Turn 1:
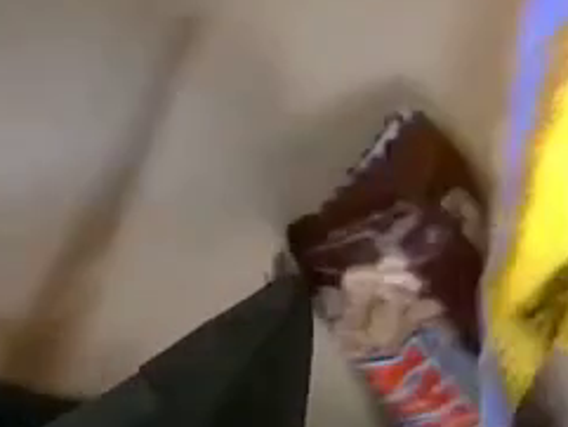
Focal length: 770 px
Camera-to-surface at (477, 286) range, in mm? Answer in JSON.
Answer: {"estimate_mm": 116}
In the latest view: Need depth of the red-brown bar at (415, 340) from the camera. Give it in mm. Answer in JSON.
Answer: {"estimate_mm": 118}
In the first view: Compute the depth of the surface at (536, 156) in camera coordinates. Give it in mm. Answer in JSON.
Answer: {"estimate_mm": 98}
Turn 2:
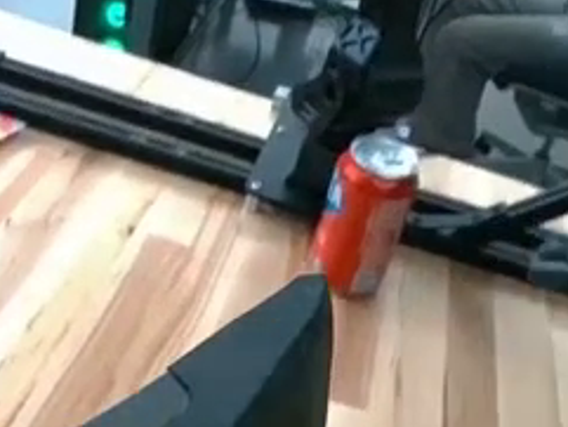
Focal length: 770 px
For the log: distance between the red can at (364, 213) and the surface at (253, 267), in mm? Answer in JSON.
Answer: {"estimate_mm": 112}
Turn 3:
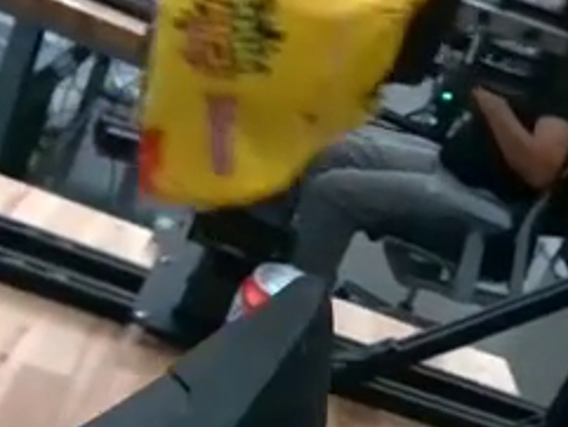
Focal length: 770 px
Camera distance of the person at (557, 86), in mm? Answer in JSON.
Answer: {"estimate_mm": 288}
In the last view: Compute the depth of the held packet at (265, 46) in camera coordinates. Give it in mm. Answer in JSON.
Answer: {"estimate_mm": 192}
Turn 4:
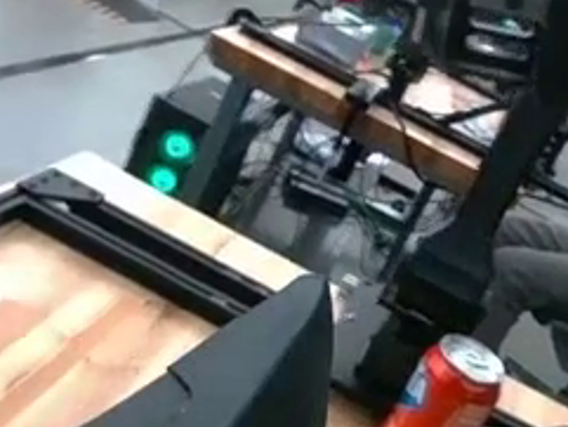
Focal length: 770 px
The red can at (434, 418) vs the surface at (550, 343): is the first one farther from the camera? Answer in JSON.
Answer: {"estimate": false}
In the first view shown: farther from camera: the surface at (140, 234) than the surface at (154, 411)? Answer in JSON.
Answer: {"estimate": true}
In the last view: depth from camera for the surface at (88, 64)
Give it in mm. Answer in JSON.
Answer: {"estimate_mm": 3786}
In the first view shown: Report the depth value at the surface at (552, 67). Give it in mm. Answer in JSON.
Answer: {"estimate_mm": 99}
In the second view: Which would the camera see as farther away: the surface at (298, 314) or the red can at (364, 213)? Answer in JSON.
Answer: {"estimate": "red can at (364, 213)"}
